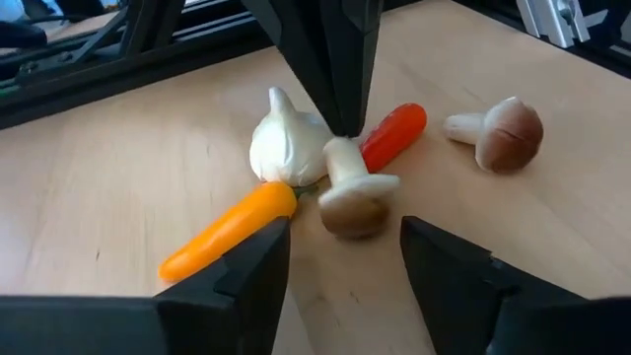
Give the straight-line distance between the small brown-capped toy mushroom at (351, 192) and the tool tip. 17 mm
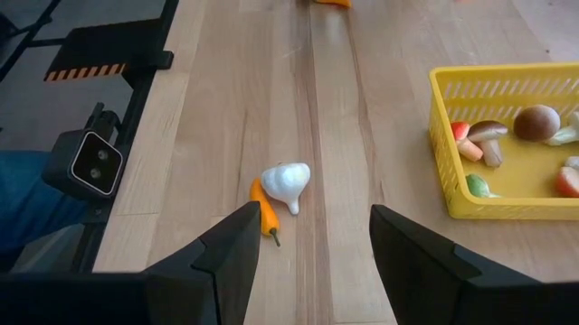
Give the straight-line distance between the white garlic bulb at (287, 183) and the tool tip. 107 mm
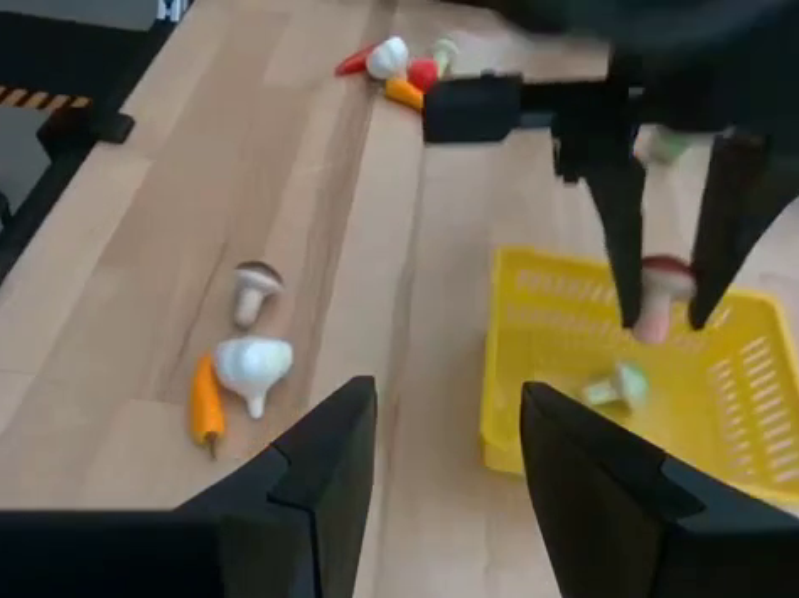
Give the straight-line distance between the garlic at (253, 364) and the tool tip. 171 mm
